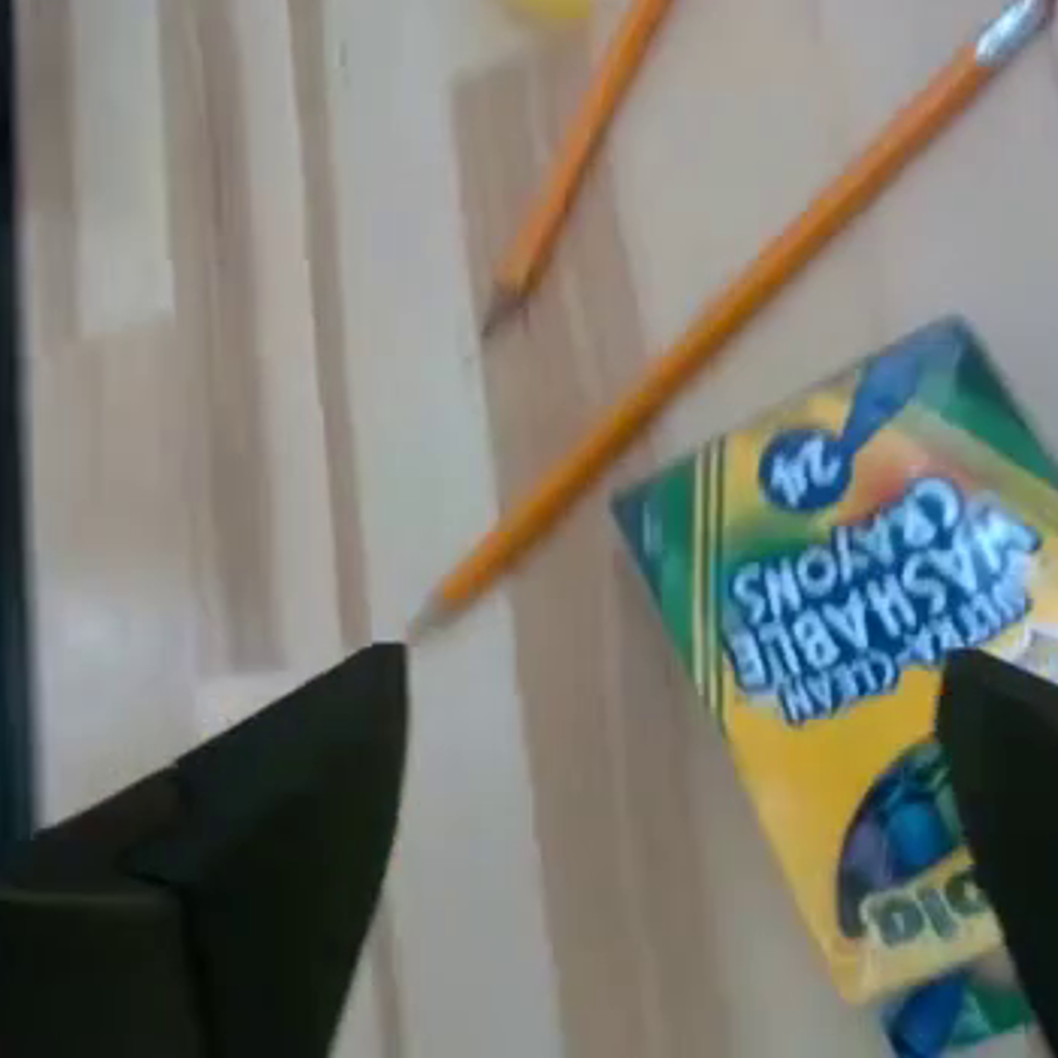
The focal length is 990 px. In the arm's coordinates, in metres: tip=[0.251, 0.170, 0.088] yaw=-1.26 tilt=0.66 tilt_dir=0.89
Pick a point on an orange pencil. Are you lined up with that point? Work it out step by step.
Orange pencil: pixel (993, 49)
Spot straight below the gripper: (790, 690)
Error right in the image ~ 0.043 m
Error up in the image ~ 0.132 m
Image right, in the arm's axes = (cos(yaw), sin(yaw)) = (cos(-1.26), sin(-1.26)) = (0.306, -0.952)
Image up, in the arm's axes = (-sin(yaw), cos(yaw)) = (0.952, 0.306)
Move = error right * image right + error up * image up = 0.043 * (0.306, -0.952) + 0.132 * (0.952, 0.306) = (0.139, -0.001) m
New position = tip + move = (0.251, 0.170) + (0.139, -0.001) = (0.390, 0.169) m
Length of the move = sqrt(0.139**2 + (-0.001)**2) = 0.139 m
Lined up (within 0.02 m)? 0.139 >= 0.02, so no
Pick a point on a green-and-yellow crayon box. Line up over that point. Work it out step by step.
Green-and-yellow crayon box: pixel (863, 539)
Spot straight below the gripper: (790, 690)
Error right in the image ~ 0.014 m
Error up in the image ~ 0.026 m
Image right, in the arm's axes = (cos(yaw), sin(yaw)) = (cos(-1.26), sin(-1.26)) = (0.306, -0.952)
Image up, in the arm's axes = (-sin(yaw), cos(yaw)) = (0.952, 0.306)
Move = error right * image right + error up * image up = 0.014 * (0.306, -0.952) + 0.026 * (0.952, 0.306) = (0.029, -0.005) m
New position = tip + move = (0.251, 0.170) + (0.029, -0.005) = (0.280, 0.165) m
Length of the move = sqrt(0.029**2 + (-0.005)**2) = 0.029 m
Already lined up (within 0.02 m)? 0.029 >= 0.02, so no
